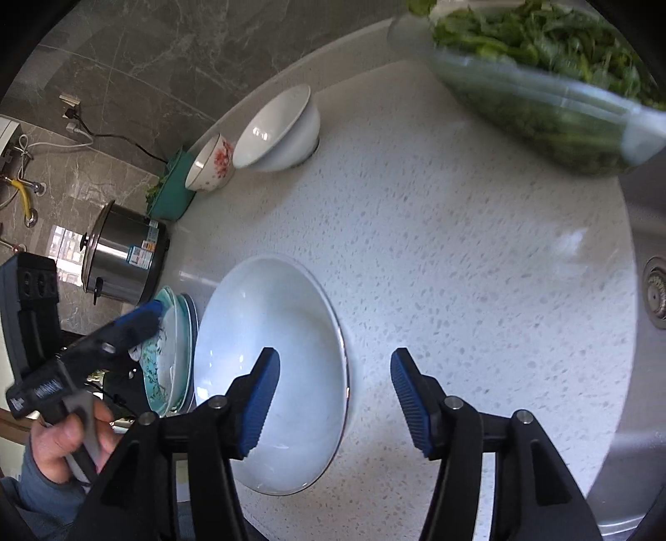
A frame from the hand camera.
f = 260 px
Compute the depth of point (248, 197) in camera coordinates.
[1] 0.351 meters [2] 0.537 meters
1
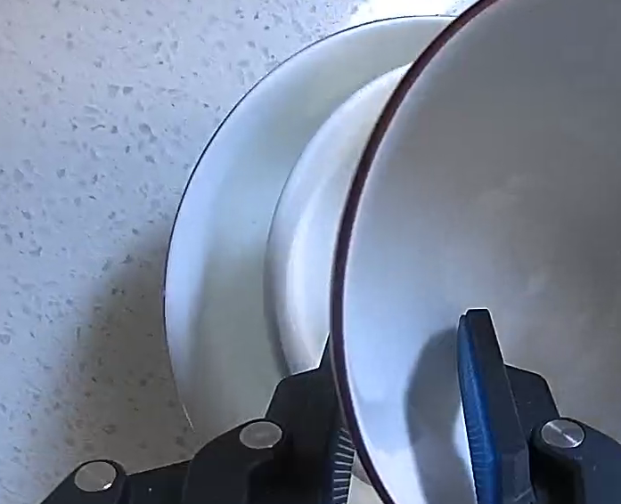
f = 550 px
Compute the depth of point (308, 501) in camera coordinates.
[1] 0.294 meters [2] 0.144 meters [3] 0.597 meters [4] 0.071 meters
4
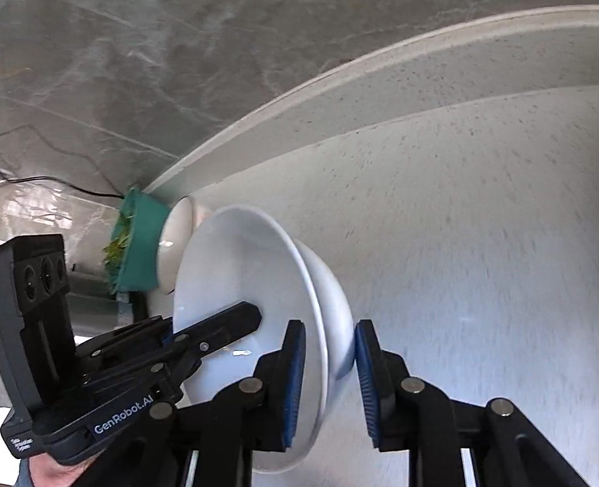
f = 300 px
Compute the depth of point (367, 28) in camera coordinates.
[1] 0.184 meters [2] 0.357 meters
1
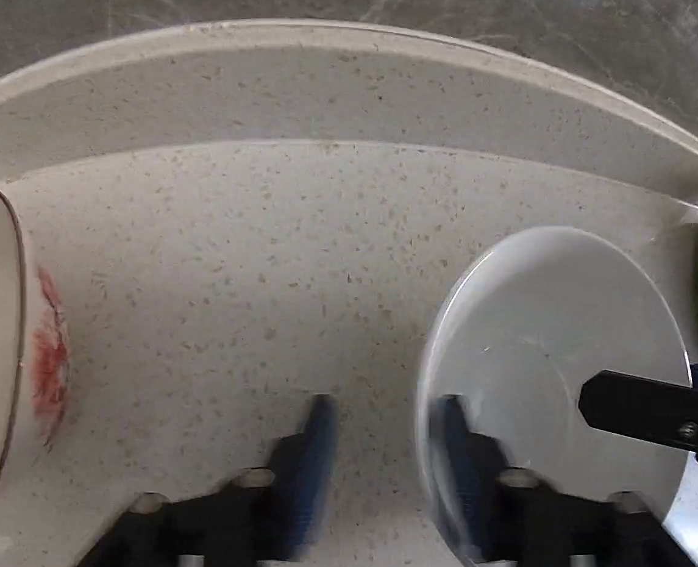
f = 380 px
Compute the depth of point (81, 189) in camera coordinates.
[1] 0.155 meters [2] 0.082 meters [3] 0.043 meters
1
